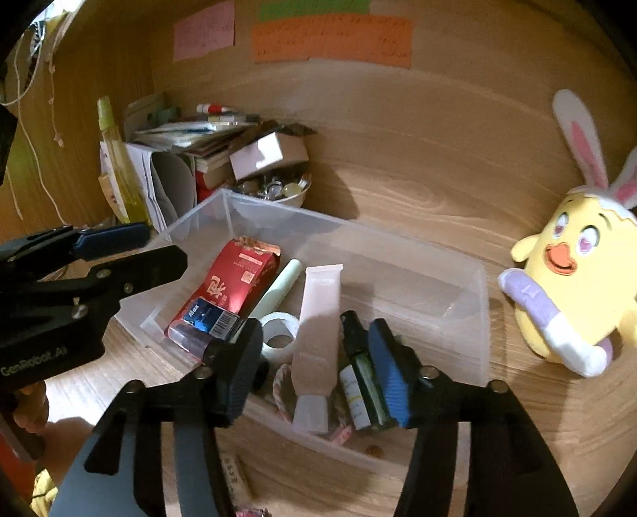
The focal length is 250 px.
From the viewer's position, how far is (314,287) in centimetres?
20.5

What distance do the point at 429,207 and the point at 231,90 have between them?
1.071 feet

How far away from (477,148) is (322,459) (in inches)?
12.80

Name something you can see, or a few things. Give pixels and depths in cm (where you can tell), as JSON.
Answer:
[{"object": "desk", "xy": [419, 190], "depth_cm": 28.0}, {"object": "dark bottle", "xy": [359, 383], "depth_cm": 13.9}, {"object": "clear bin", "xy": [475, 319]}]

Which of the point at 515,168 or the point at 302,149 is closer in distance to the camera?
the point at 515,168

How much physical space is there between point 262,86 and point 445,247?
0.33 m

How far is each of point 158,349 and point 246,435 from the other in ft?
0.35

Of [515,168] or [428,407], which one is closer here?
[428,407]

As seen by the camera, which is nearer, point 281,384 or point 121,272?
point 121,272

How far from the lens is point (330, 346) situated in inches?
6.52

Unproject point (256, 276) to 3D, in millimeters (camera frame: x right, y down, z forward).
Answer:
(-56, 17, 219)

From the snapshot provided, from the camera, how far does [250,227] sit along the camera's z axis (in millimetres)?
250

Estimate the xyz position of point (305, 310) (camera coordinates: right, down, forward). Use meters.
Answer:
(-0.010, 0.040, 0.187)

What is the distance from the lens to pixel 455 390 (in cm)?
6.5

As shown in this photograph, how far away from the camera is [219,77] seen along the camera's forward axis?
281 millimetres

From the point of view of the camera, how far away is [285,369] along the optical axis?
158 mm

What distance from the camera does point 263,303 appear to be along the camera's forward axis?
0.678 ft

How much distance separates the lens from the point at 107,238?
0.11m
